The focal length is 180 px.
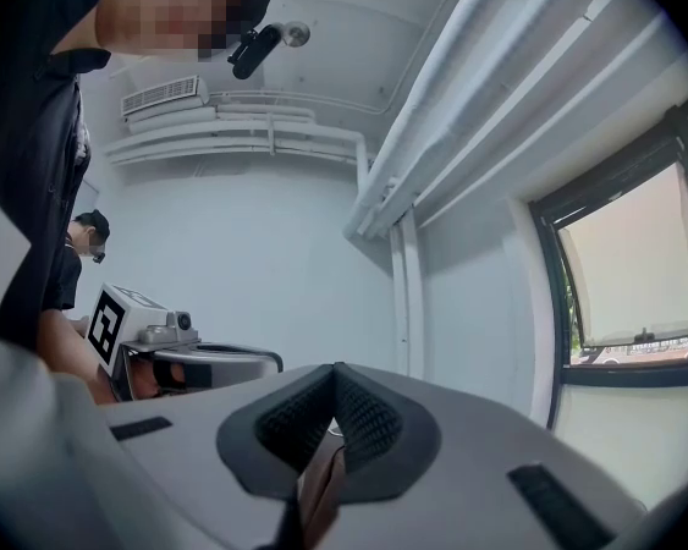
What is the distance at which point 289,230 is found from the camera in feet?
5.211

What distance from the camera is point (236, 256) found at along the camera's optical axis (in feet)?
4.663

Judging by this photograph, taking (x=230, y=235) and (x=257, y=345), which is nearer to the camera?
(x=257, y=345)

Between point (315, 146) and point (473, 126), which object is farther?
point (315, 146)

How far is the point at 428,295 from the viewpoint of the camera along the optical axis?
1.343 metres

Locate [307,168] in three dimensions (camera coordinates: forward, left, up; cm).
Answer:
(179.7, 38.3, 115.2)

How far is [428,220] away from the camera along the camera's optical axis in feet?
4.422

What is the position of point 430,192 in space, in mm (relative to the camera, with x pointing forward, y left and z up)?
(1123, -583, 548)

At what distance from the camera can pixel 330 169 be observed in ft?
6.106

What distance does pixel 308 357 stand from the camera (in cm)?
138.2

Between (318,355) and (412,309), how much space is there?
81.0cm

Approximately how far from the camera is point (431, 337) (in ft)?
4.115

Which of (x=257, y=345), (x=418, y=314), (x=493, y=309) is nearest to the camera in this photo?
(x=493, y=309)

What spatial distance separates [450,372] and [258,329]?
4.628 ft

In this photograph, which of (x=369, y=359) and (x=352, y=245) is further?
(x=352, y=245)

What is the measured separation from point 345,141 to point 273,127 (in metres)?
0.678

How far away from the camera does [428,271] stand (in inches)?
53.27

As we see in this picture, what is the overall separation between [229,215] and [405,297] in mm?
1658

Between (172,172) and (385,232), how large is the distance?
7.878 feet

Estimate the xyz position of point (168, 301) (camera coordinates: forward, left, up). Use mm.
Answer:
(1185, 1493, -226)

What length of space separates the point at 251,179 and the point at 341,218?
3.317ft

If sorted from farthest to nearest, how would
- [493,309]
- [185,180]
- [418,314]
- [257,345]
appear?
1. [185,180]
2. [257,345]
3. [418,314]
4. [493,309]

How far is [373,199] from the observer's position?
3.721 feet
